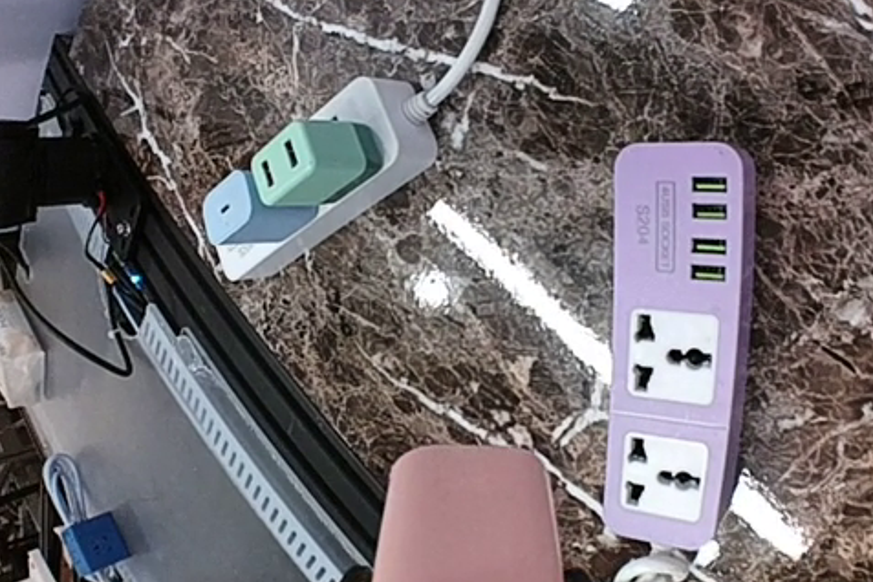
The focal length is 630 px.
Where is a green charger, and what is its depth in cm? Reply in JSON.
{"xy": [319, 158], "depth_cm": 25.2}
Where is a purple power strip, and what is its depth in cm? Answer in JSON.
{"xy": [685, 194], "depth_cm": 21.2}
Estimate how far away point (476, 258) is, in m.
0.301
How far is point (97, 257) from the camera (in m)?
0.532
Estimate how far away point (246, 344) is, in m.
0.413
